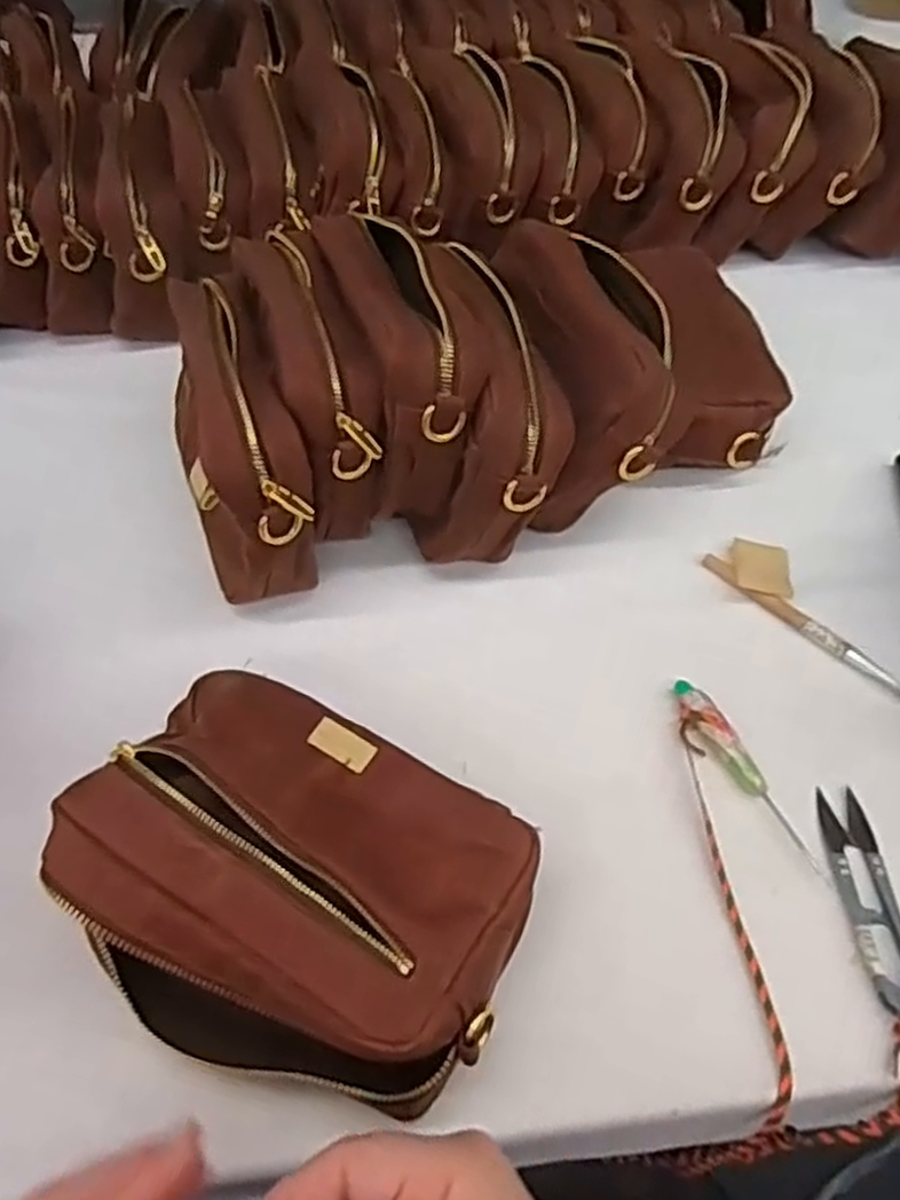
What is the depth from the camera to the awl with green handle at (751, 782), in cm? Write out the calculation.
Opposite edges: (672, 685), (830, 885)
True size across the line of sight ≈ 12.4 cm
Size in the image = sqrt((830 - 672)^2 + (885 - 685)^2) = 255 px
Focal length ≈ 870 px
Depth = focal length * true size / size in the image = 870 * 12.4 / 255 = 42.3 cm
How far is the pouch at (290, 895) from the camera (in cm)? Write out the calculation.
Opposite edges: (55, 798), (487, 1040)
True size across the line of sight ≈ 20.6 cm
Size in the image = sqrt((487 - 55)^2 + (1040 - 798)^2) = 495 px
Depth = focal length * true size / size in the image = 870 * 20.6 / 495 = 36.2 cm
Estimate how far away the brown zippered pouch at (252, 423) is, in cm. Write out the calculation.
Opposite edges: (194, 283), (283, 595)
True size across the line of sight ≈ 18.7 cm
Size in the image = sqrt((283 - 194)^2 + (595 - 283)^2) = 324 px
Depth = focal length * true size / size in the image = 870 * 18.7 / 324 = 50.2 cm
